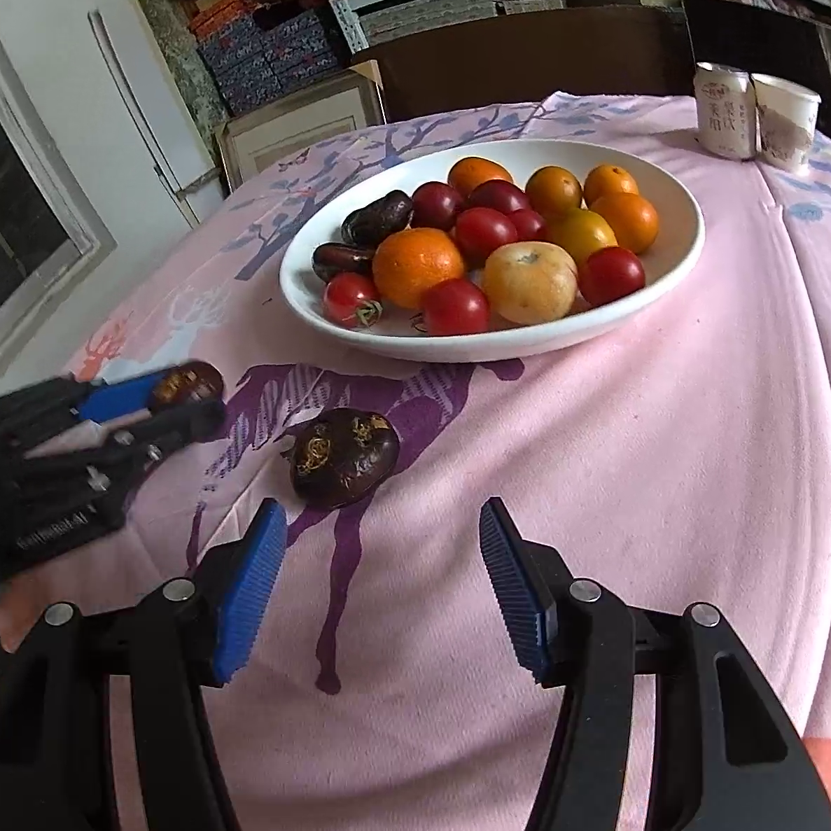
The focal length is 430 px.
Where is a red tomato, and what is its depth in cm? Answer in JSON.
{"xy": [457, 307], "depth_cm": 17.9}
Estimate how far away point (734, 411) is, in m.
0.133
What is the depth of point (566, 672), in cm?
6.3
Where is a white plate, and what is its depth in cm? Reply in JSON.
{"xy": [504, 346], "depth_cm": 15.5}
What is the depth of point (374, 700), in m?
0.116
